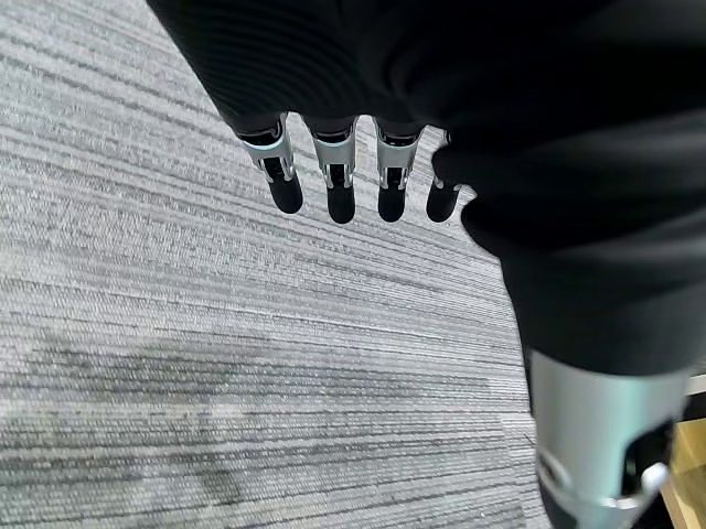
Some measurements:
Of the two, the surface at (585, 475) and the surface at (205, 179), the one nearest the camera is the surface at (585, 475).
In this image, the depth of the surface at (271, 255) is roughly 351 millimetres.
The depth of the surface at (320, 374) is 321 millimetres.
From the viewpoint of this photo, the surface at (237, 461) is 254 millimetres away.
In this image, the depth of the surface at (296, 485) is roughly 270 millimetres.
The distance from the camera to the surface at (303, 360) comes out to 317 millimetres.
